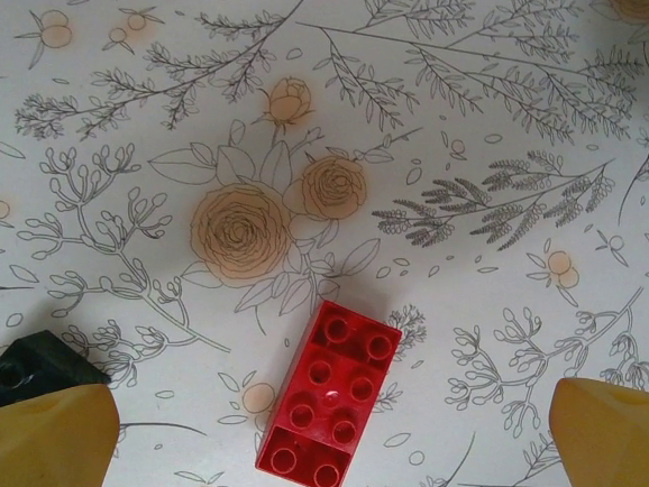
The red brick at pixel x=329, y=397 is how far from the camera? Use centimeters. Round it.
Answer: Roughly 16 cm.
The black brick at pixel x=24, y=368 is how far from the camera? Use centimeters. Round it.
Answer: Roughly 14 cm.
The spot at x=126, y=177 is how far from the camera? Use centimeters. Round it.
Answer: Roughly 17 cm.
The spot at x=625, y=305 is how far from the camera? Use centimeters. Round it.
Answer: Roughly 19 cm.
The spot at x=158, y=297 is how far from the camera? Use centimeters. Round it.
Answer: Roughly 17 cm.
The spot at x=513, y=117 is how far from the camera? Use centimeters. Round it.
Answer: Roughly 19 cm.
